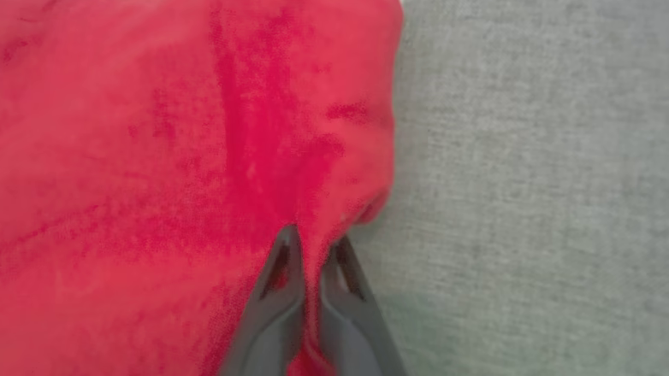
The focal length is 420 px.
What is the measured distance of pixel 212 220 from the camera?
0.113 m

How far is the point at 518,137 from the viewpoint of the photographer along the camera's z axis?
114 mm

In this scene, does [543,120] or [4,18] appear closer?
[543,120]

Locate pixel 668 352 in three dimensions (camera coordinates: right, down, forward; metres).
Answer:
(0.073, 0.036, 0.090)

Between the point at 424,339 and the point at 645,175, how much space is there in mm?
67

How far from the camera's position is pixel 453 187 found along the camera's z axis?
0.112 m

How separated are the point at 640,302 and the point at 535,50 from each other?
0.072m

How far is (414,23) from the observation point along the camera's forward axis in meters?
0.134

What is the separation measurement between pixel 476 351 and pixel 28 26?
167 millimetres

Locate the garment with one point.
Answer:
(70, 211)

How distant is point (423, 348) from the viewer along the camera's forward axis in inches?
3.91

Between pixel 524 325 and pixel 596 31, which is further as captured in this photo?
pixel 596 31

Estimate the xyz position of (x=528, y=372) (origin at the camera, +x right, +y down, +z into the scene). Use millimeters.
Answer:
(44, 42, 94)

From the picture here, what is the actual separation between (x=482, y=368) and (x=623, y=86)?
0.082 m

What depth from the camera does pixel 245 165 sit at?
0.111 m

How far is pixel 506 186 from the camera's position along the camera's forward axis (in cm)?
10.9

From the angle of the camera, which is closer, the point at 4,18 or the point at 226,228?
the point at 226,228

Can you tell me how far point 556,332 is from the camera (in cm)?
9.5
